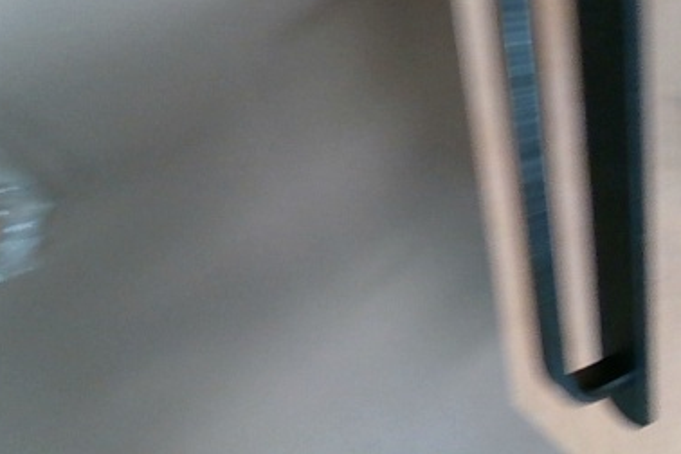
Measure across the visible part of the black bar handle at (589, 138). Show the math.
True size ≈ 4.1 cm
Edges: (516, 141), (640, 136)
Size in pixels = √((640 − 516)² + (141 − 136)²) = 124 px
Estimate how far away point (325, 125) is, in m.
0.428
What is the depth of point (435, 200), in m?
0.488
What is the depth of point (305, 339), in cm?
48.8
